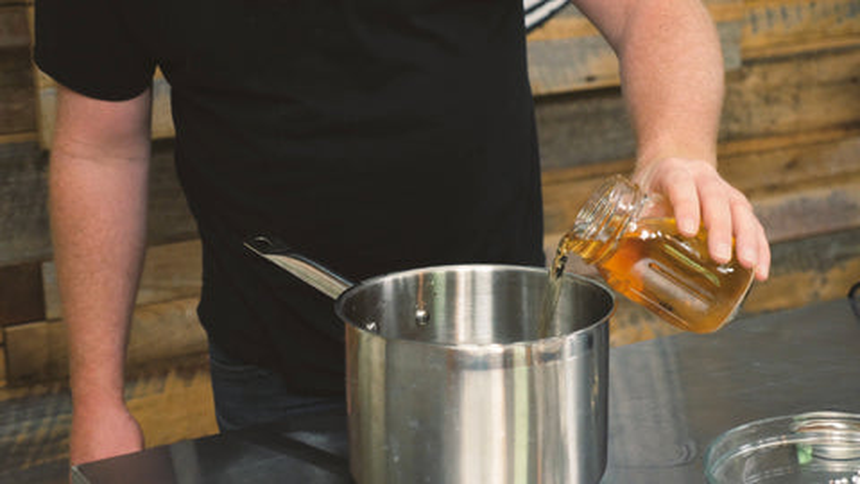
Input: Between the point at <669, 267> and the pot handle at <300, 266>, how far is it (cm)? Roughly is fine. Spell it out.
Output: Thirty-five centimetres
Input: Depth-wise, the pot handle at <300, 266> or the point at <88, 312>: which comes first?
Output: The pot handle at <300, 266>
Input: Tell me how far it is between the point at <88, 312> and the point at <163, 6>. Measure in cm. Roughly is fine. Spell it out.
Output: Thirty-nine centimetres
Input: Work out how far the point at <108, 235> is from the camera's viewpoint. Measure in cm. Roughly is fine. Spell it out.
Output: One hundred ninety-four centimetres
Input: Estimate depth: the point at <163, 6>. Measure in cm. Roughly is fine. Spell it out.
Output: One hundred eighty-one centimetres
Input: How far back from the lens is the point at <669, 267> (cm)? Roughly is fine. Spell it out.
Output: One hundred fifty-six centimetres
